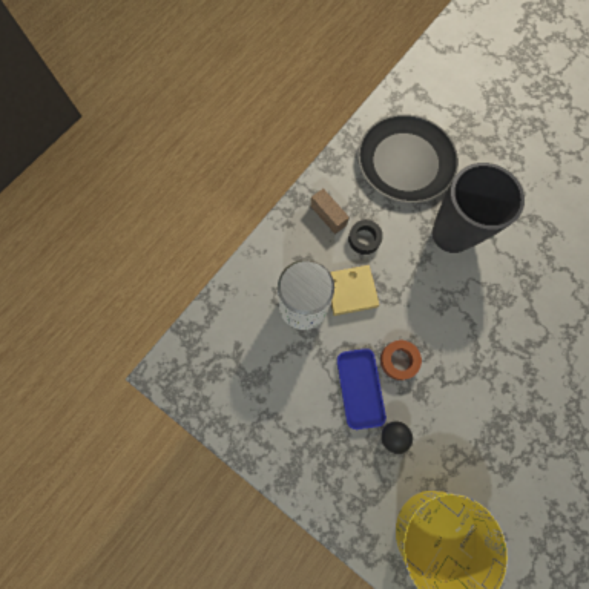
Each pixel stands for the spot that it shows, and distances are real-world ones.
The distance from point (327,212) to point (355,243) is 6 centimeters.
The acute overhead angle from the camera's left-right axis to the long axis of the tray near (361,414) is 82 deg.
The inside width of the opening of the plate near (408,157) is 16 centimeters.
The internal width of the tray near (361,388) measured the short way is 5 centimeters.
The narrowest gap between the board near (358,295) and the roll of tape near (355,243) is 2 centimeters.
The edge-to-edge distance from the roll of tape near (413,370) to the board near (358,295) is 6 centimeters.
